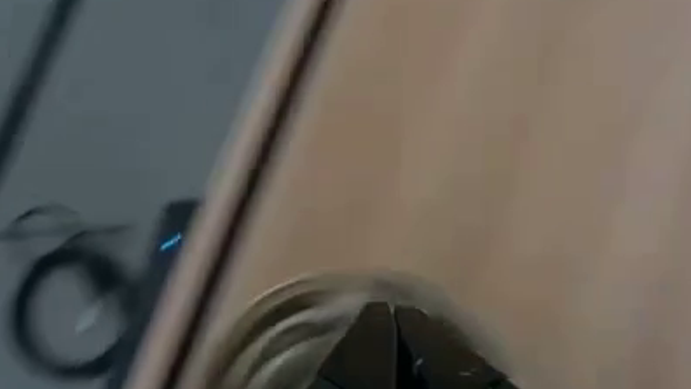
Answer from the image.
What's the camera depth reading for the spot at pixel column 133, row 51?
49.1 inches
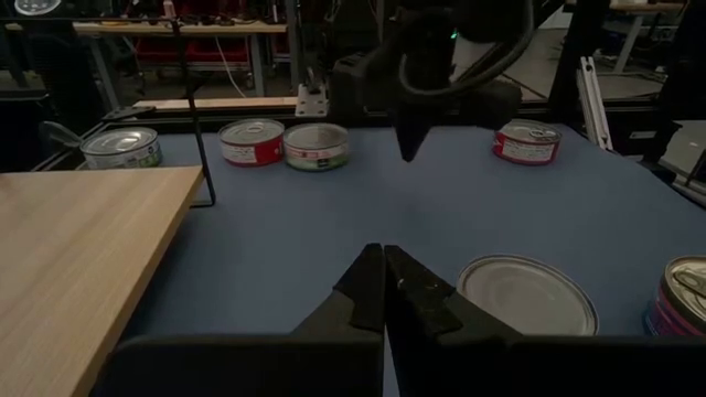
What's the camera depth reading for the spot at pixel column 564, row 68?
22.0 inches
